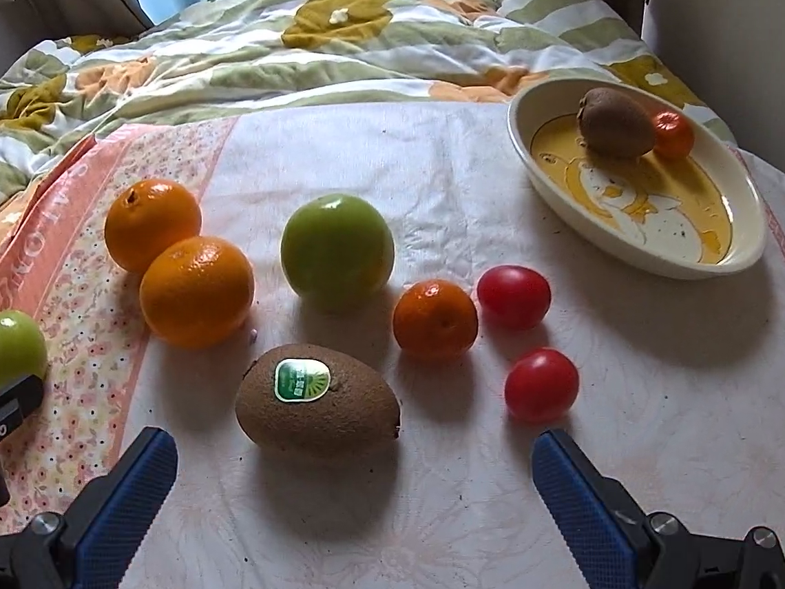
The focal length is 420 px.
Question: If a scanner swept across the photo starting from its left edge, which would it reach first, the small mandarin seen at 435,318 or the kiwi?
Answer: the small mandarin

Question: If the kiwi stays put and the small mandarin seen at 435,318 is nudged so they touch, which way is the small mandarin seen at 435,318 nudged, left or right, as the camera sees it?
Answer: right

